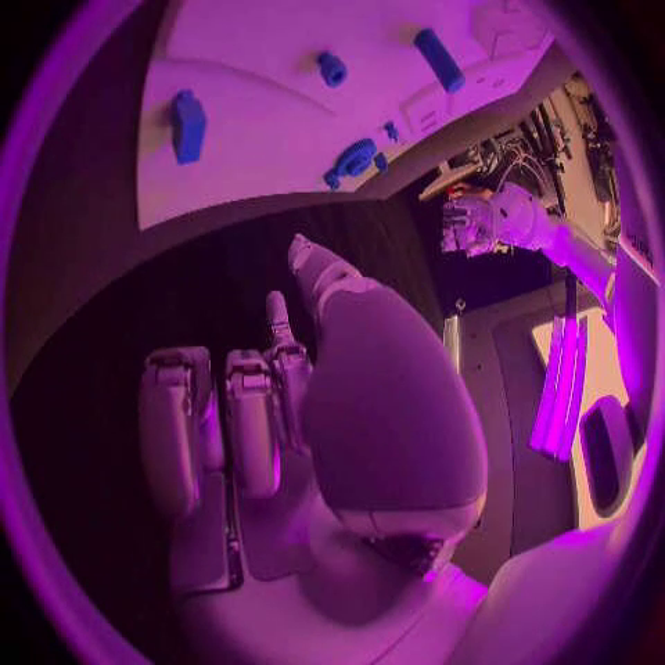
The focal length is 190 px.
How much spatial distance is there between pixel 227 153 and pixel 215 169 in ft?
0.05

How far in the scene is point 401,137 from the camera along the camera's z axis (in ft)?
0.70

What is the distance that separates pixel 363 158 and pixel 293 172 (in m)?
0.10

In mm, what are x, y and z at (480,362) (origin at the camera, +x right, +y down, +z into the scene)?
(2012, 319, 1965)

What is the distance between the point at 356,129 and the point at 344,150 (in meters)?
0.04

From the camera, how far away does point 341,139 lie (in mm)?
164

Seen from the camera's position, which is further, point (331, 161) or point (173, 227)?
point (331, 161)

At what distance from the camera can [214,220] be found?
0.17 meters

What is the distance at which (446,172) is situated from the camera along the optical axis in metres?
1.13

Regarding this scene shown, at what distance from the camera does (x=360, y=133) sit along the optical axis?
16.9 centimetres

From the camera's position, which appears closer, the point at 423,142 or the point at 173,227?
the point at 173,227

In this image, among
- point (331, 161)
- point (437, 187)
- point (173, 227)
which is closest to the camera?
point (173, 227)

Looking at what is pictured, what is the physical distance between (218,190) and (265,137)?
5.5 centimetres

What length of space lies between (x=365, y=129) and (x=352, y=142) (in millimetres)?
21

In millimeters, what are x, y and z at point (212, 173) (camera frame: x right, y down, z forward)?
(-88, -97, 107)

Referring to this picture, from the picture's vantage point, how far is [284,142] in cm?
12.5

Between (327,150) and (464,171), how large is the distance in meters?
1.64

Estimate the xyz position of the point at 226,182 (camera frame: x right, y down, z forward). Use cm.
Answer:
(-8.7, -10.3, 12.6)

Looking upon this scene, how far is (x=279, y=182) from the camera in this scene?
7.15 inches

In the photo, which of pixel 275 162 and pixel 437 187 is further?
pixel 437 187

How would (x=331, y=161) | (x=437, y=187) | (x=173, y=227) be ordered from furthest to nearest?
(x=437, y=187), (x=331, y=161), (x=173, y=227)

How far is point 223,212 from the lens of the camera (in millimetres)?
165

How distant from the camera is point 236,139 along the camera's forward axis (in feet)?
0.30
